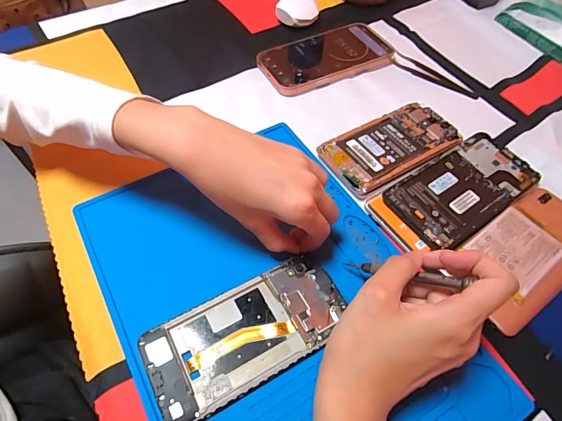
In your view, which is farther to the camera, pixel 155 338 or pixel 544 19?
pixel 544 19

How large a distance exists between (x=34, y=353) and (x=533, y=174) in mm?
574

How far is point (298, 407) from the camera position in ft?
0.810

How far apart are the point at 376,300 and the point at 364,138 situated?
20.8 centimetres

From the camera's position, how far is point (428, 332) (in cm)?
20.1

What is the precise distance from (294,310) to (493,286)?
132mm

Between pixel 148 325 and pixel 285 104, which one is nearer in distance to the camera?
pixel 148 325

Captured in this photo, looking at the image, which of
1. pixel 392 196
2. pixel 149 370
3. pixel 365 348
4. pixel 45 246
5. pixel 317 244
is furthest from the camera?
pixel 45 246

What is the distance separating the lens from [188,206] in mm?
331

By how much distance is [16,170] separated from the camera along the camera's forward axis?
1.240 m

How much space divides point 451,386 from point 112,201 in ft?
1.028

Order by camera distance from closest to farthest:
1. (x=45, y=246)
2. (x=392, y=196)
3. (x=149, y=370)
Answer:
(x=149, y=370) → (x=392, y=196) → (x=45, y=246)

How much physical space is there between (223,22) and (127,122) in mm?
352

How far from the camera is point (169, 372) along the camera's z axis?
0.245m

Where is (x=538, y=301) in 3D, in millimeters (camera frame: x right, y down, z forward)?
(203, 71, 295)

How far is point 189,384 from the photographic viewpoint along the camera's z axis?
0.801 feet

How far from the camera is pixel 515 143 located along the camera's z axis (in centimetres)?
39.3

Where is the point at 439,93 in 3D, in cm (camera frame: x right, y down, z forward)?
(19.0, -14.1, 44.5)

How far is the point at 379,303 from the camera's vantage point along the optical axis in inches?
8.45

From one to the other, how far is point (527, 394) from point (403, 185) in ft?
0.595

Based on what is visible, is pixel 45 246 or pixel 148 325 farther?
pixel 45 246

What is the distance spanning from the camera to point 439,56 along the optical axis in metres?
0.484

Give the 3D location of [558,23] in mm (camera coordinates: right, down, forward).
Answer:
(358, -242, 485)
